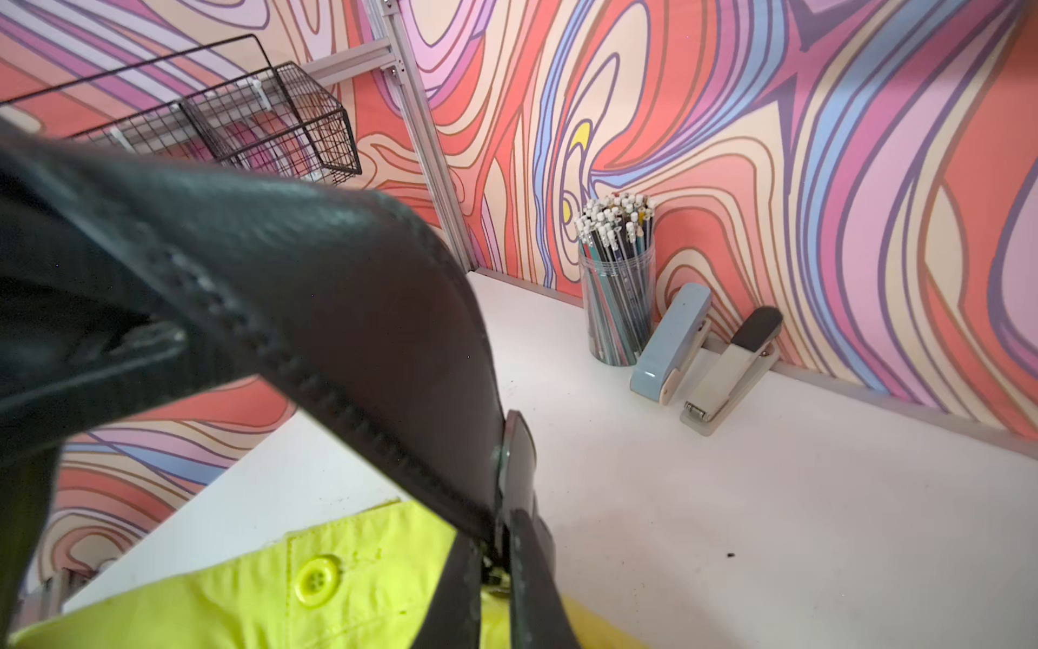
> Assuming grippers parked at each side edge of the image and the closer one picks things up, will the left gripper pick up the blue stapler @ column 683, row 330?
no
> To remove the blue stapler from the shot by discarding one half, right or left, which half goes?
right
